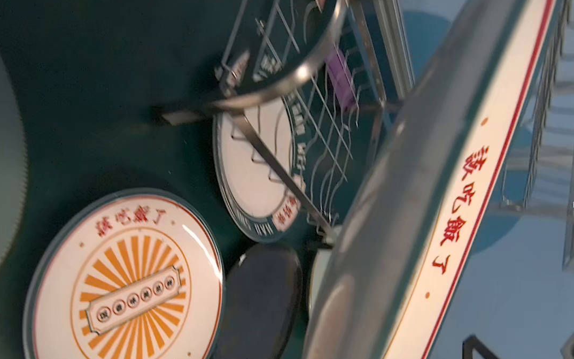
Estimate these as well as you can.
How far does the camera sit from the point at 172,92? Give it in centimetres. A rough figure will do.
33
Tell me if the point at 8,330 is nearer to the camera than 50 cm. Yes or no?
yes
Let me know the depth of the point at 4,40. Give it in centimetres. A rough figure will do.
22
If you measured straight from the point at 301,284 to the point at 271,223 with a ruler, what would you get? Give it in centimetres. A rough figure will do.
12
How far are the point at 8,330 and the point at 242,222 from each other? Give it in centimetres. A rough figure will do.
22
What's the depth of the point at 247,258 in this frame? Give it in centimetres. A rough figure will do.
40
Compute the depth of the point at 242,222 in camera coordinates. Give it in centimetres. A rough figure will do.
39
